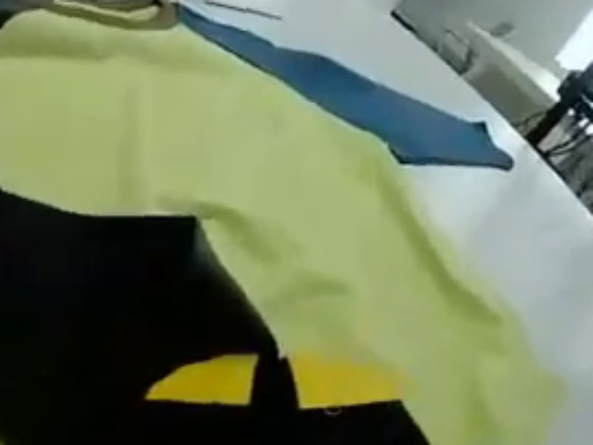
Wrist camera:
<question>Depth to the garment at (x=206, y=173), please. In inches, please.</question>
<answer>8.9 in</answer>
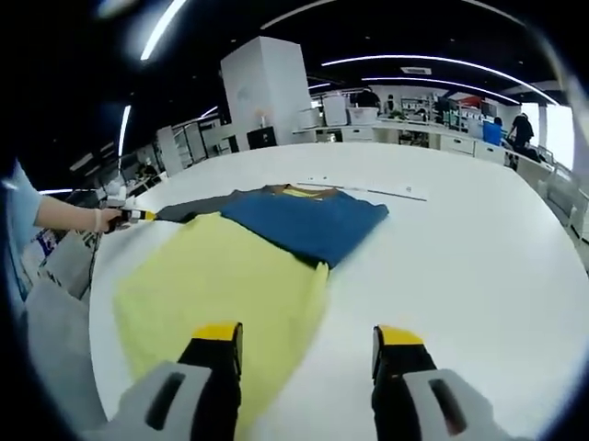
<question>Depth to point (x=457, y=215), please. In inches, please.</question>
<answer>9.7 in</answer>
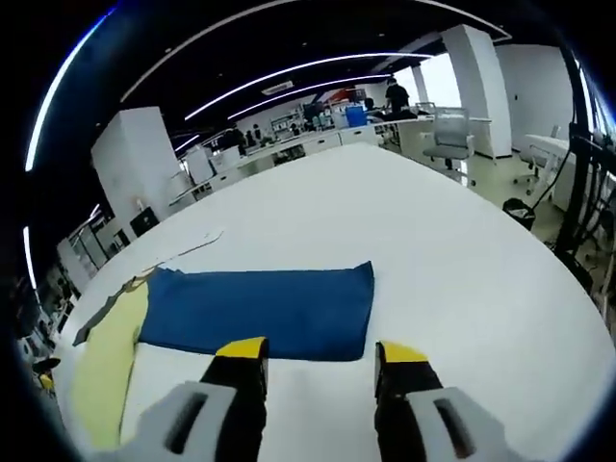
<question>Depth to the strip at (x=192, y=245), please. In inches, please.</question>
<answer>14.7 in</answer>
